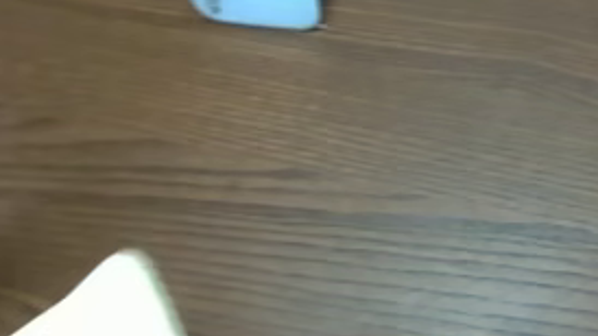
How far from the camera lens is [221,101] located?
1.571 feet

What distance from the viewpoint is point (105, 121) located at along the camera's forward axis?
0.490 metres

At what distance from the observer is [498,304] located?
0.405m

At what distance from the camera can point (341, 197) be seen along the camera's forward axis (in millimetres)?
442

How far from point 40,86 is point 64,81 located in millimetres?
18

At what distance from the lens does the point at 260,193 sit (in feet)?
1.485

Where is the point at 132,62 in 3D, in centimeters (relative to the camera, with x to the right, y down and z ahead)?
(-11.7, -7.4, 50.1)

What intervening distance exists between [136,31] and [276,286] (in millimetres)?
212

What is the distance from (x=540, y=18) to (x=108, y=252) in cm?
31.9

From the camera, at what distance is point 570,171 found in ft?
1.387

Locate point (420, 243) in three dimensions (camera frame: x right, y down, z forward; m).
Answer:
(0.073, 0.045, 0.425)

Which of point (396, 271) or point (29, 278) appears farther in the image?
point (29, 278)

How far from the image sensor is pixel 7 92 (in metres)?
0.511

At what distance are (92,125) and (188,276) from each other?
5.10 inches

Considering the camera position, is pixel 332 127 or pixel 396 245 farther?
pixel 332 127

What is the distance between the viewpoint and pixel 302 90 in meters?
0.471

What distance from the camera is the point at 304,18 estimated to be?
471 millimetres

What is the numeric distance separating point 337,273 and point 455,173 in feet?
0.312

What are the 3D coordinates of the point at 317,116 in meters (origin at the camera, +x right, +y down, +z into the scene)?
(0.012, -0.033, 0.463)

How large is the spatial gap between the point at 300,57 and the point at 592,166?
200mm

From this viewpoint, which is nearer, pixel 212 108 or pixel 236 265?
pixel 236 265
